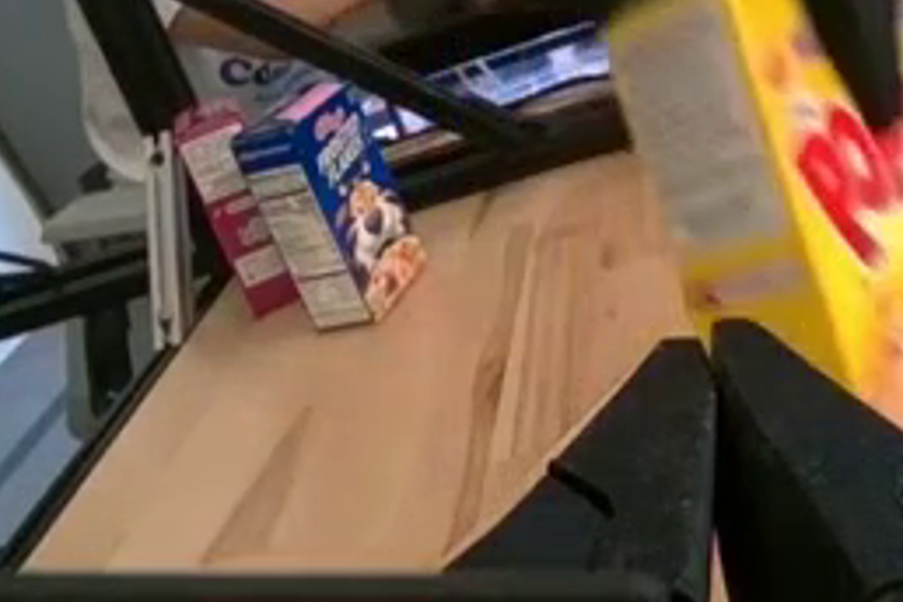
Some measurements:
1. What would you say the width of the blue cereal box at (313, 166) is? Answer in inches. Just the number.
2.9
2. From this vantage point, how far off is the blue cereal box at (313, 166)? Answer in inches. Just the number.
24.2
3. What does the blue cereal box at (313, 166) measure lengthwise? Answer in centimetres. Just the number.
12.9
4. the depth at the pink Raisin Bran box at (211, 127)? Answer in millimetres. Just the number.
675
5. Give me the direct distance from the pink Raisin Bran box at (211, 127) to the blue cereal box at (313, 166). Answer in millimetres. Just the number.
101
